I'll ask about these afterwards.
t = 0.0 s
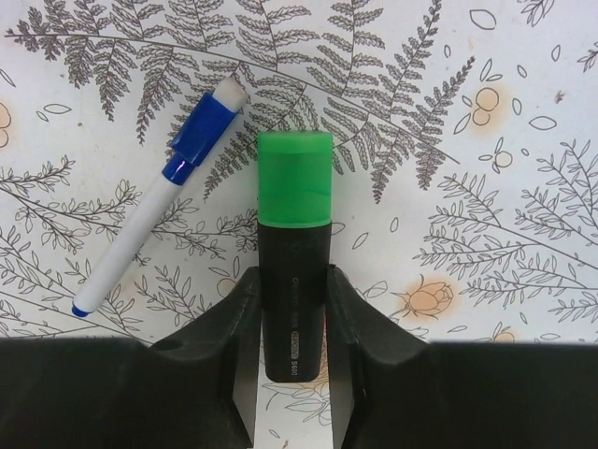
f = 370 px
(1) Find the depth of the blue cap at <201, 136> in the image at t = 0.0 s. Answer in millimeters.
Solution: I'd estimate 122 mm.
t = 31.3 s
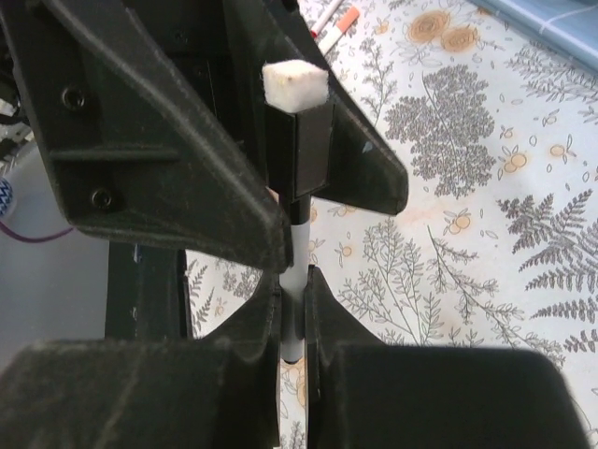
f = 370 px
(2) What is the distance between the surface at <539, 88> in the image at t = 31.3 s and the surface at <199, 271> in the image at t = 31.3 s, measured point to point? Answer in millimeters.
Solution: 349 mm or so.
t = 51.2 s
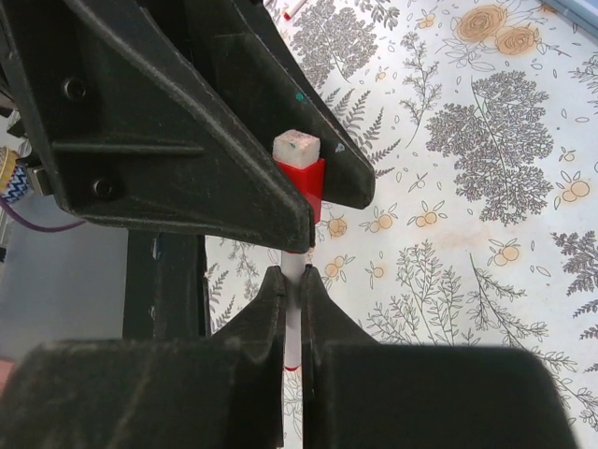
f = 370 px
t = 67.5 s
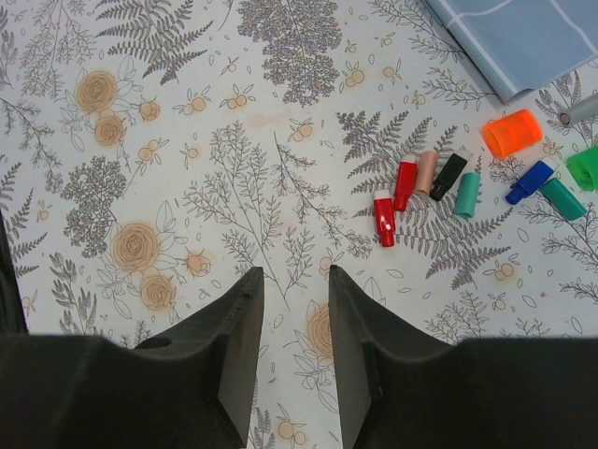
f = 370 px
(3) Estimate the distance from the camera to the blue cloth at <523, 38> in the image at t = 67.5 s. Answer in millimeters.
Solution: It's 273 mm away.
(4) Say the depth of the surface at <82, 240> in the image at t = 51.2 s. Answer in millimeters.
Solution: The surface at <82, 240> in the image at t = 51.2 s sits about 567 mm away.
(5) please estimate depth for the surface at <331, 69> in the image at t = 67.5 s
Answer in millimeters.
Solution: Around 293 mm.
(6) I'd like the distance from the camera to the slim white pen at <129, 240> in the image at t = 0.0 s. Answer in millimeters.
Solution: The slim white pen at <129, 240> in the image at t = 0.0 s sits about 138 mm away.
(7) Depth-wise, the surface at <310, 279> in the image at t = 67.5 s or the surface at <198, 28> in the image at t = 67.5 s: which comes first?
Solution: The surface at <310, 279> in the image at t = 67.5 s is closer to the camera.
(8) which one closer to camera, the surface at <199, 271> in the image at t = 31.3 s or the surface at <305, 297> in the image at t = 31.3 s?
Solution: The surface at <305, 297> in the image at t = 31.3 s is the nearer one.
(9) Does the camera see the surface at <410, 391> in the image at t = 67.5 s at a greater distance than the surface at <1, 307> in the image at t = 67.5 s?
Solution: no
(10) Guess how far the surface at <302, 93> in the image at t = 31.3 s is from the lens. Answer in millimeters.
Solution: It's roughly 78 mm from the lens.
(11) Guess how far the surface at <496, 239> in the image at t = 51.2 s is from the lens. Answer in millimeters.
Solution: It's 254 mm away.
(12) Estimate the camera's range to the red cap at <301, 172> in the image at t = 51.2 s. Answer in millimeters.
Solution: It's about 106 mm away.
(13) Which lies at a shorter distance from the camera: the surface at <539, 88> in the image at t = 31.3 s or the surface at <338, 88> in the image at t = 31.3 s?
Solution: The surface at <338, 88> in the image at t = 31.3 s sits closer.
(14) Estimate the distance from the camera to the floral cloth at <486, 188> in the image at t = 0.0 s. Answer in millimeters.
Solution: 145 mm.
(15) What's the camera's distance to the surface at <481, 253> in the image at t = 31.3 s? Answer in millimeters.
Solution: Its depth is about 255 mm.
